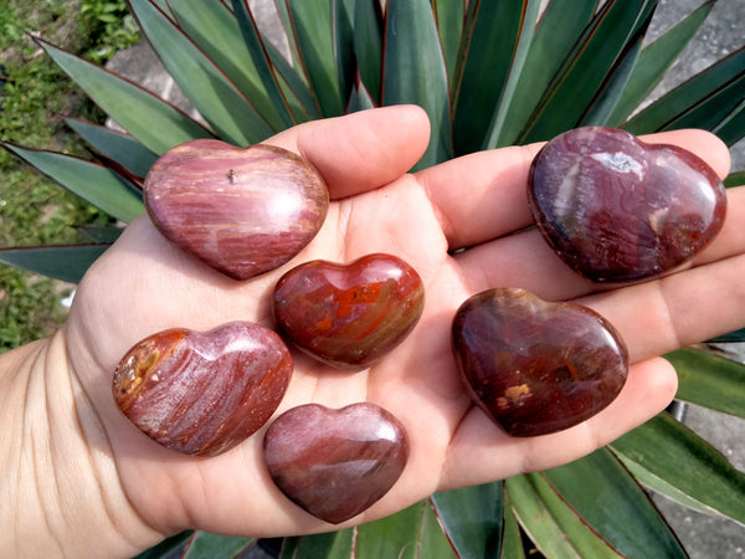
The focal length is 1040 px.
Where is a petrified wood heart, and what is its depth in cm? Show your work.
Pixel: (623, 204)
Edges: (529, 186), (720, 221)
Apparent size = sqrt((720 - 529)^2 + (221 - 186)^2) = 194 px
Physical size: about 5.0 cm
Distance = focal length * physical size / apparent size = 1040 * 5.0 / 194 = 26.8 cm
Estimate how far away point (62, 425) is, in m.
0.277
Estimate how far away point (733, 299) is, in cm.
26.8
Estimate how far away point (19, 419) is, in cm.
28.3
